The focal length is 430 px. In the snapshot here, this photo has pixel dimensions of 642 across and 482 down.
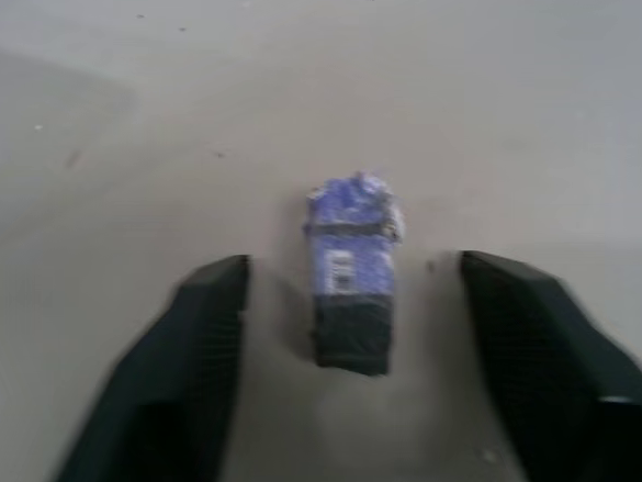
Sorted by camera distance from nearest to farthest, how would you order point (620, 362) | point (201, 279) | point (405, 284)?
point (620, 362) → point (201, 279) → point (405, 284)

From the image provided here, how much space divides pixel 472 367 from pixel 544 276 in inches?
1.07

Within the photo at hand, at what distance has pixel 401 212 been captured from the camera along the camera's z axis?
0.378 ft

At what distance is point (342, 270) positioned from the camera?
0.300 feet

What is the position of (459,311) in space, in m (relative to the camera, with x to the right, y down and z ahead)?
(0.032, 0.016, 0.101)

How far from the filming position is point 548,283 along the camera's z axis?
0.248 feet

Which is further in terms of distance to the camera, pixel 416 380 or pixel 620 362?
pixel 416 380

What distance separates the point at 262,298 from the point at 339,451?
0.039 meters

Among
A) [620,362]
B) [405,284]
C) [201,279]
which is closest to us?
[620,362]

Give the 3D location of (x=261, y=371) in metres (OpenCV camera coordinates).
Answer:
(-0.013, 0.029, 0.094)

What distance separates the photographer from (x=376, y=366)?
8.7 centimetres

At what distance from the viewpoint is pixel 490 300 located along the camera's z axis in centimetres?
8.7

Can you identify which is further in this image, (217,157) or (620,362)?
(217,157)

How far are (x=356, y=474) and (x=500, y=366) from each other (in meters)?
0.034

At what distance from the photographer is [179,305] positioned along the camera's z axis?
75 millimetres

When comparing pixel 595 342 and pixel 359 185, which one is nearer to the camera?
pixel 595 342

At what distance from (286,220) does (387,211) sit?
30 mm

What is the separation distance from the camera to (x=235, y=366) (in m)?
0.086

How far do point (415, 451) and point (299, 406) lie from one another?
2.5 cm

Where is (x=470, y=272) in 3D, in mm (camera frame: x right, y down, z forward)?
(33, 7, 97)

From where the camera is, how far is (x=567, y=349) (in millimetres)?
65

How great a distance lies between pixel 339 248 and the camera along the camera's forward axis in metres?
0.094
